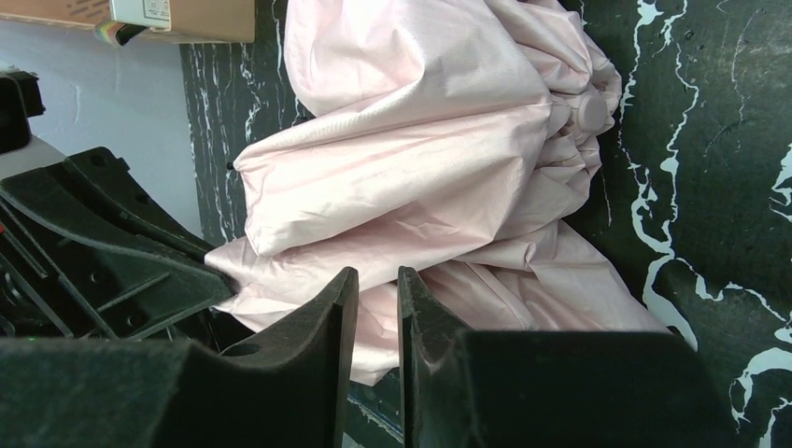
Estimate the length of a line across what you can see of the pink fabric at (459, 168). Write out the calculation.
Physical size ≈ 16.0 cm
Edges: (247, 206), (597, 145)
Apparent size = √((597 − 247)² + (206 − 145)²) = 355 px
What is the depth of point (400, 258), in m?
0.17
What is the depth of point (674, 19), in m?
0.17
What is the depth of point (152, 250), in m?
0.20
